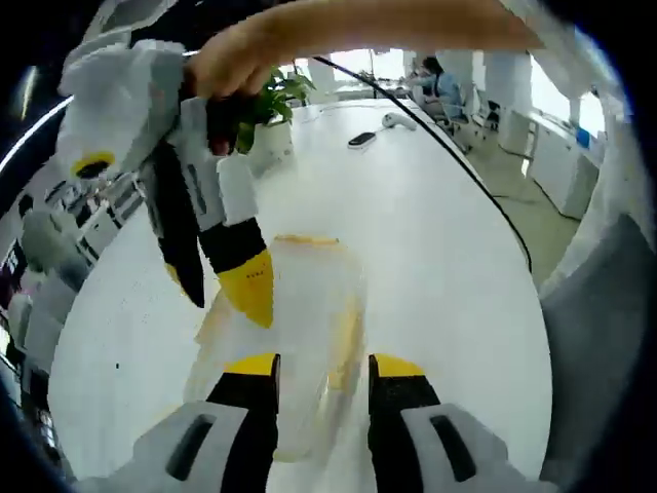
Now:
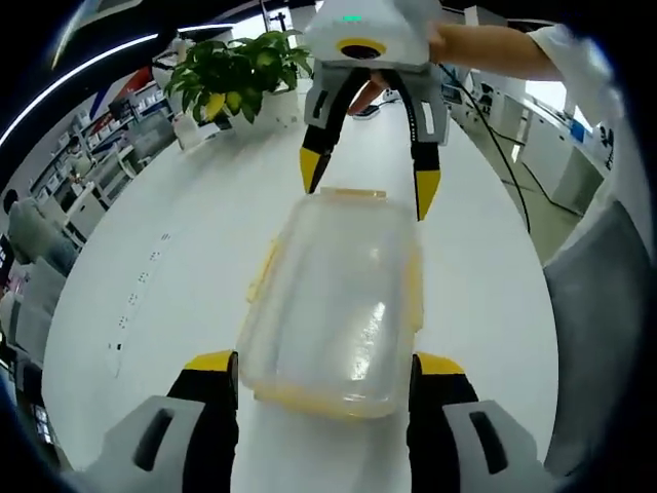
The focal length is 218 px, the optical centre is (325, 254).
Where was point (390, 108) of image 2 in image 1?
[388, 135]
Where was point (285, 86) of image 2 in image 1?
[280, 118]
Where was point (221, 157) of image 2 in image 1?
hidden
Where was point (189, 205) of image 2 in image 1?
hidden
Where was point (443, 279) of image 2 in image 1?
[412, 326]
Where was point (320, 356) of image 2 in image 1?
hidden
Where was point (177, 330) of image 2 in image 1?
[162, 354]
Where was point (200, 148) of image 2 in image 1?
hidden
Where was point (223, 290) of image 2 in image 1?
[202, 323]
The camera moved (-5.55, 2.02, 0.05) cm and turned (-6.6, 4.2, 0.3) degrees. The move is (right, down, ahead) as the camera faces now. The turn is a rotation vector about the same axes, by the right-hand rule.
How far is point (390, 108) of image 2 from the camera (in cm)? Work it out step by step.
Match in image 1: (388, 135)
Lens distortion: too large to triangulate
Depth by eye ≈ 56.4 cm
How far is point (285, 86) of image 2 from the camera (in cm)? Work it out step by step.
Match in image 1: (280, 118)
Lens distortion: too large to triangulate
Depth by eye ≈ 43.0 cm
